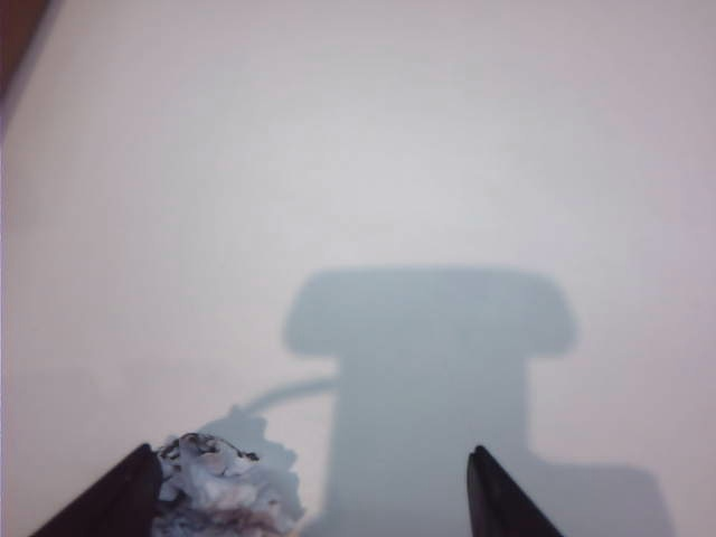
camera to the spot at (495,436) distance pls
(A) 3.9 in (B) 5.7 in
(B) 5.7 in
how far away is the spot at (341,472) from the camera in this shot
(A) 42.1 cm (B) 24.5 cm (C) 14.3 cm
(C) 14.3 cm
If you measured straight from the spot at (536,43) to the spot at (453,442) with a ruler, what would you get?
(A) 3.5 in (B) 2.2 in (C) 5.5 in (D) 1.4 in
(C) 5.5 in
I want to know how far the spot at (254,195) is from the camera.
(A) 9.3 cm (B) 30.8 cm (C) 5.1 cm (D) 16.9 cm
(D) 16.9 cm
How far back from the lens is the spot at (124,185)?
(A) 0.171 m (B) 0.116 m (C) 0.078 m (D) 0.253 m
(A) 0.171 m
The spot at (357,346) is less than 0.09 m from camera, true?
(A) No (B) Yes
(A) No
